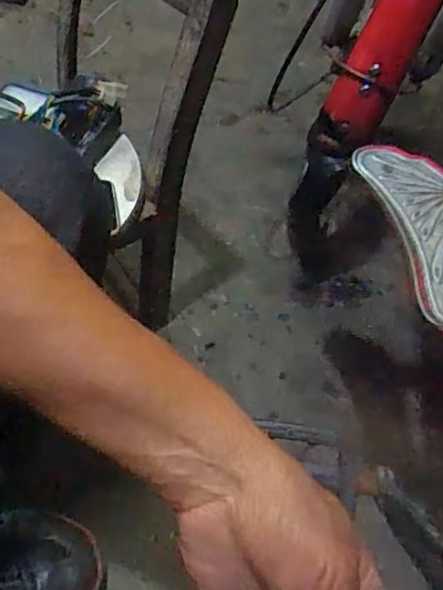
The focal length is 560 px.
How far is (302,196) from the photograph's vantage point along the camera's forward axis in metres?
0.880

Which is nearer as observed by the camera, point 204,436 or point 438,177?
point 204,436

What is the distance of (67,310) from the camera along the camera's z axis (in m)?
0.252

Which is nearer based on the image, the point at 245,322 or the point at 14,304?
the point at 14,304

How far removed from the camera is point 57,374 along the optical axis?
0.252 metres

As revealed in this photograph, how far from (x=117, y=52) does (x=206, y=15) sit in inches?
30.48

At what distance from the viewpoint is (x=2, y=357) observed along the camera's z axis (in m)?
0.244

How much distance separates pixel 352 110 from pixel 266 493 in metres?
0.425

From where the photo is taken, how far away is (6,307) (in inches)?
9.31

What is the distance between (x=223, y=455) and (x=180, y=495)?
0.095 ft

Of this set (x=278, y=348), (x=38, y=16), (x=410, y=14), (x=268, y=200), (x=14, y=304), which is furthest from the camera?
(x=38, y=16)

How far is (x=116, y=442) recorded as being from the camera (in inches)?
10.57

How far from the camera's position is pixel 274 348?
72.2cm

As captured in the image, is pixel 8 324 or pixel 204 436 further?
pixel 204 436

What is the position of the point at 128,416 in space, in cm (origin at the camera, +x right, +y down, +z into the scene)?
(-4.4, 5.6, 26.5)

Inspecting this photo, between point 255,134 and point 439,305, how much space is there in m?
0.680

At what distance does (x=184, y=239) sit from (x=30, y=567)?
485mm

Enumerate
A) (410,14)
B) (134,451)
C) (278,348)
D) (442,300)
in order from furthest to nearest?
(278,348) > (410,14) > (442,300) > (134,451)

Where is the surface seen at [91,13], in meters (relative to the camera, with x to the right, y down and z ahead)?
(-0.312, -0.681, 1.278)

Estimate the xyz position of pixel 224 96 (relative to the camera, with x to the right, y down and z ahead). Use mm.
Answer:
(7, -398, 1105)

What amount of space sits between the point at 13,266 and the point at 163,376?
0.283 feet

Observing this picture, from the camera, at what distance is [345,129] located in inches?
22.77

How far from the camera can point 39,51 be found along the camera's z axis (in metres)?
1.209
